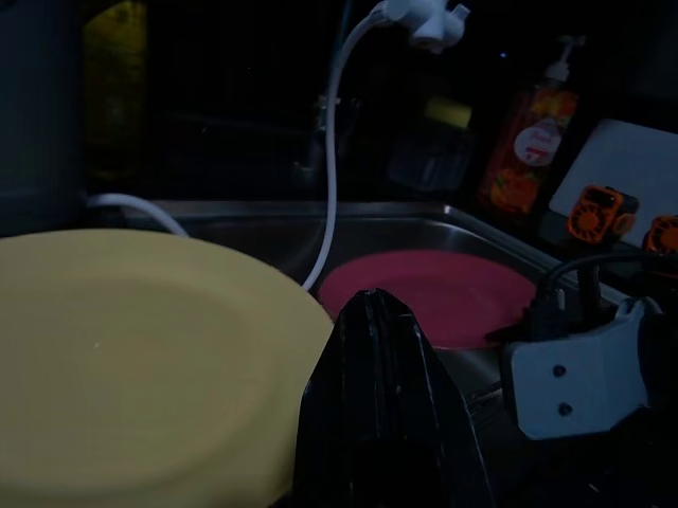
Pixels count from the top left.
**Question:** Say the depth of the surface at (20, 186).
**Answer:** roughly 0.271 m

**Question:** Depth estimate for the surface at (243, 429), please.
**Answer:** roughly 0.177 m

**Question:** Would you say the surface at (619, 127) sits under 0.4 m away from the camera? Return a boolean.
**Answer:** false

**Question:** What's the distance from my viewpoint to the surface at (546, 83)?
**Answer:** roughly 0.660 m

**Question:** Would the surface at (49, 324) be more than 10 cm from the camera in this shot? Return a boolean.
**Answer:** true

